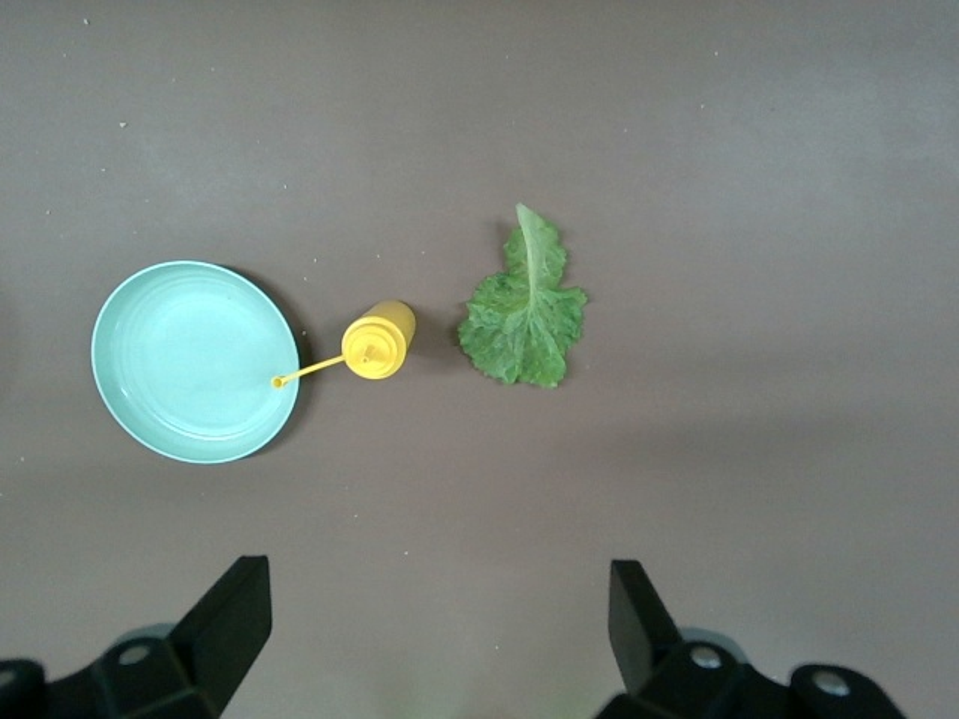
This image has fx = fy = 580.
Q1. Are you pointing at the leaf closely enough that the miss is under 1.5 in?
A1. No.

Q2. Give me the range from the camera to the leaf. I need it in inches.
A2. 21.6

